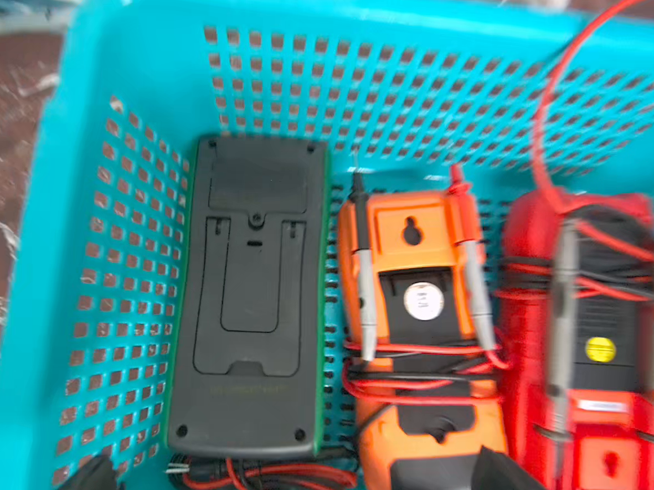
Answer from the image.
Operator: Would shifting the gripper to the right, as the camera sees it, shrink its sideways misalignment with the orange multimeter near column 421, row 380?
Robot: yes
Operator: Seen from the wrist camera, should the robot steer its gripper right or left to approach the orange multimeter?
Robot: right
